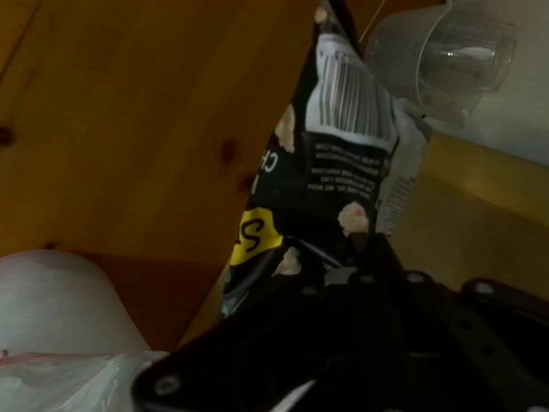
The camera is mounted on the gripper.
Of the spot at pixel (207, 220) and the black packet at (326, 172), the one in front from the camera's view is the black packet at (326, 172).
In camera coordinates, the spot at pixel (103, 169) has a depth of 0.453 meters.
Comparing how far the spot at pixel (63, 168) and the spot at pixel (353, 175) are from the camera, the nearer is the spot at pixel (353, 175).
In camera coordinates, the spot at pixel (303, 114) has a depth of 0.144 meters.
The Euclidean distance from the spot at pixel (103, 169) to the black packet at (326, 172) measures 0.366 meters.
